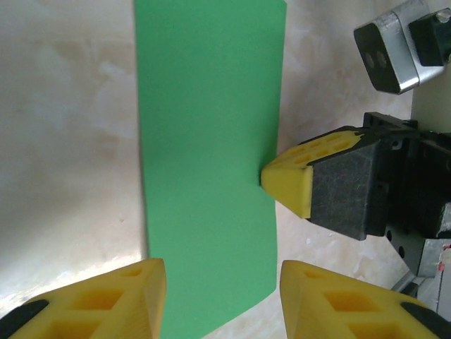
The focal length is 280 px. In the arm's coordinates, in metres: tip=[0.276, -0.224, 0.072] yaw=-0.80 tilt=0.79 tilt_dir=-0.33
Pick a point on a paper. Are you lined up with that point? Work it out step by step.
Paper: at (211, 141)
Spot straight below the gripper: (144, 229)
Offset right in the picture ≈ 0.040 m
Offset up in the picture ≈ 0.043 m
Picture right, in the arm's axes = (cos(yaw), sin(yaw)) = (cos(-0.80), sin(-0.80)) = (0.697, -0.717)
Picture up, in the arm's axes = (-sin(yaw), cos(yaw)) = (0.717, 0.697)
Move = offset right · picture right + offset up · picture up = 0.040 · (0.697, -0.717) + 0.043 · (0.717, 0.697) = (0.059, 0.001) m
Target = tip + move = (0.276, -0.224) + (0.059, 0.001) = (0.335, -0.223) m
Distance to move = √(0.059² + 0.001²) = 0.059 m
Lined up (within 0.02 m)? 0.059 ≥ 0.02, so no
